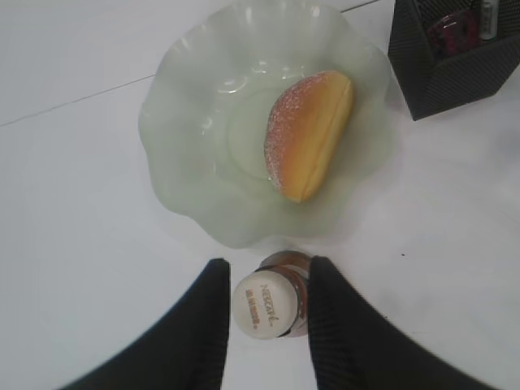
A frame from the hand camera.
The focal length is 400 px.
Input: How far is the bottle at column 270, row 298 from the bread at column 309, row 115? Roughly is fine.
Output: roughly 168 mm
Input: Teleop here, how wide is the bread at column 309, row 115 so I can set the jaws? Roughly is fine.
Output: roughly 59 mm
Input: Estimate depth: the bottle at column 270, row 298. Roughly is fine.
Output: roughly 192 mm
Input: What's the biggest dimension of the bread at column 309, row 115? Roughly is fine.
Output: roughly 106 mm
